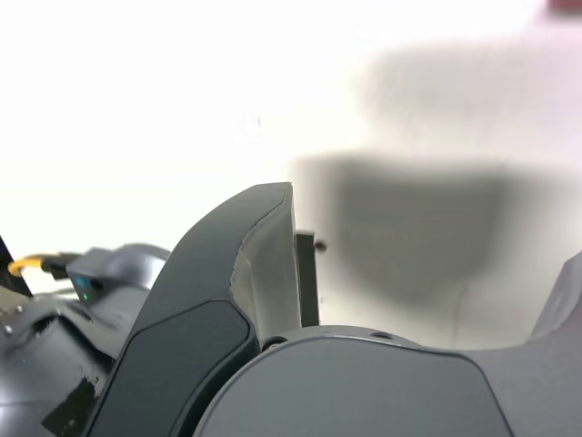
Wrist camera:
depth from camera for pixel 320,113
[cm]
About 18.9 cm.
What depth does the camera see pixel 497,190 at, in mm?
183 mm from the camera.
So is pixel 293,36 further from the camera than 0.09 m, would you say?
yes
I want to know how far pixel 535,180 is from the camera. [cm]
About 17.6 cm from the camera.
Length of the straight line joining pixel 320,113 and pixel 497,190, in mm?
They're about 101 mm apart.
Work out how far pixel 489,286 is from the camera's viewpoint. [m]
Around 0.211 m.
